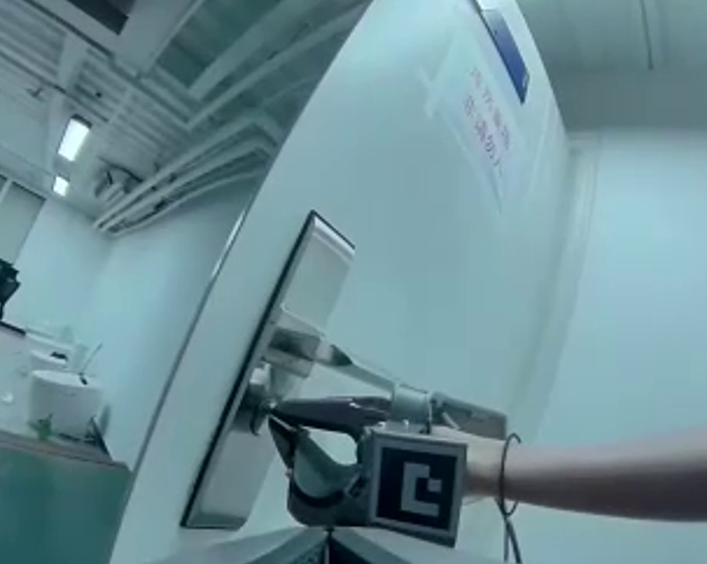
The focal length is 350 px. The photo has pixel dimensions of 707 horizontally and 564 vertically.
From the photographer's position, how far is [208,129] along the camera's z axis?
281.6 cm

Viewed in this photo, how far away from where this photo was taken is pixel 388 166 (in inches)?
17.71

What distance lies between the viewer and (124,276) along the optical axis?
4099mm

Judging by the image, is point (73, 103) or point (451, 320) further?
point (73, 103)

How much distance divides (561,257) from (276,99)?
214.3cm

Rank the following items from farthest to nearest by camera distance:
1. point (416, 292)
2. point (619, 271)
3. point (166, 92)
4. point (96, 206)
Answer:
point (96, 206)
point (166, 92)
point (619, 271)
point (416, 292)

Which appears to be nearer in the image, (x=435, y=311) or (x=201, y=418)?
(x=201, y=418)

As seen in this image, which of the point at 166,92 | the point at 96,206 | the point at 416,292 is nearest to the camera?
the point at 416,292

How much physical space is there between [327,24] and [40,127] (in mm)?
3452

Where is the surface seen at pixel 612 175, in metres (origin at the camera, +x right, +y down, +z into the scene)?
(0.876, -0.389, 1.081)

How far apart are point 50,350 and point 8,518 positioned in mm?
3545

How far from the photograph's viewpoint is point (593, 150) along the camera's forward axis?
3.816 feet

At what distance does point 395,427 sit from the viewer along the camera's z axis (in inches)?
9.34

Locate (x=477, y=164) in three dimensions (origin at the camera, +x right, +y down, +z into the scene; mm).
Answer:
(220, -214, 623)

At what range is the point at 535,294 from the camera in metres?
0.923

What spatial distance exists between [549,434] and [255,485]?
0.843 meters

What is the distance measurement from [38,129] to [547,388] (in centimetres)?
489.2

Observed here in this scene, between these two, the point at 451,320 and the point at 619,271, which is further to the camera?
the point at 619,271

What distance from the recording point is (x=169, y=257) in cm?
356.7

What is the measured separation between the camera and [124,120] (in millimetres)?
2829

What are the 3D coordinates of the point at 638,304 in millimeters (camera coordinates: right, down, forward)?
(805, 31, 867)

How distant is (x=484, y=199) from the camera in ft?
2.133

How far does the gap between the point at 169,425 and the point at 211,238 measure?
126.78 inches
